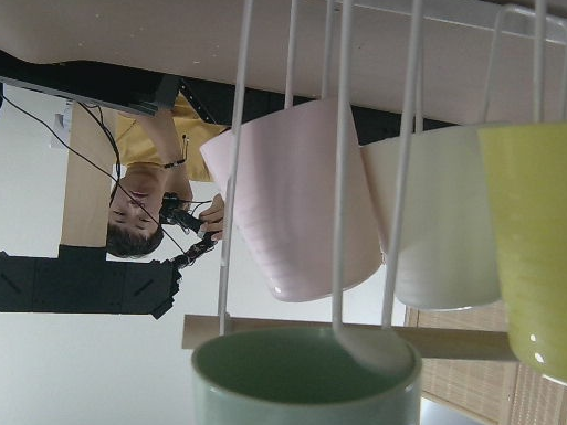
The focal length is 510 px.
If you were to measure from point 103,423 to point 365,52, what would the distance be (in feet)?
8.16

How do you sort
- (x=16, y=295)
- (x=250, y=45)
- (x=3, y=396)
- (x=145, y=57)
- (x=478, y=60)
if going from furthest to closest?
1. (x=3, y=396)
2. (x=16, y=295)
3. (x=145, y=57)
4. (x=250, y=45)
5. (x=478, y=60)

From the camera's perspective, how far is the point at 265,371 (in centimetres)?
17.0

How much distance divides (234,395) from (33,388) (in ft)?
8.50

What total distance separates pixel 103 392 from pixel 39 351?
0.35 metres

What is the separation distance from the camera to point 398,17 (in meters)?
0.31

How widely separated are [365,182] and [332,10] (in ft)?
0.37

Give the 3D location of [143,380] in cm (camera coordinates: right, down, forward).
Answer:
(-67.3, 80.5, 245.3)

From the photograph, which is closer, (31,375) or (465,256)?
(465,256)

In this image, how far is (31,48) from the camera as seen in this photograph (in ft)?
1.55

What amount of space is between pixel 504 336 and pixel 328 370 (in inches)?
3.75

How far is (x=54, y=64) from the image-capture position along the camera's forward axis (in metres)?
0.55

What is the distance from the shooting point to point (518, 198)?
161mm

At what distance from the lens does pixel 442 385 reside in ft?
6.28

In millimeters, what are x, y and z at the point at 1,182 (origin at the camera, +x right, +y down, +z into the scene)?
(-1189, -126, 2142)

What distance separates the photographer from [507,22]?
0.917ft

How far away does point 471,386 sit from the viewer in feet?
5.97

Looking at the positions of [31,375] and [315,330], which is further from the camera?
[31,375]

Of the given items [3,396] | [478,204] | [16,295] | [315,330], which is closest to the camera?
[315,330]

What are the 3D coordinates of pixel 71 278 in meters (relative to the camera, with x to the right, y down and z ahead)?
(-0.462, 0.145, 1.111)

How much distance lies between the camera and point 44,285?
1095 mm

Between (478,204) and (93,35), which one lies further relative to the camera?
(93,35)

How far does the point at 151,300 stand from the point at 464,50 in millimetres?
972
